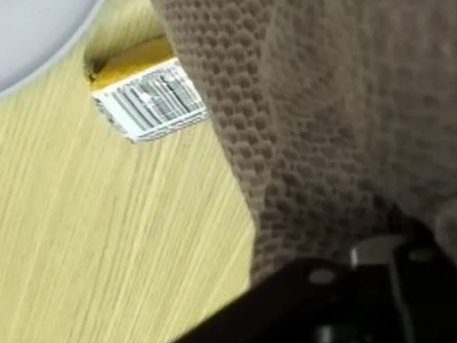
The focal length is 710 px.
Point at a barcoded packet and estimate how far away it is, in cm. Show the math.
Location: (151, 92)
Edge pixels: (123, 51), (165, 135)
Span in pixels = √((165 − 123)² + (135 − 51)²) = 94 px
Actual span ≈ 4.2 cm
Distance = focal length × actual span ÷ span in pixels = 710 × 4.2 ÷ 94 = 31.7 cm
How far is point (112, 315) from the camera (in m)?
0.461
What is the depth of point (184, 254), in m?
0.427
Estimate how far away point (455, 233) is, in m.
0.129
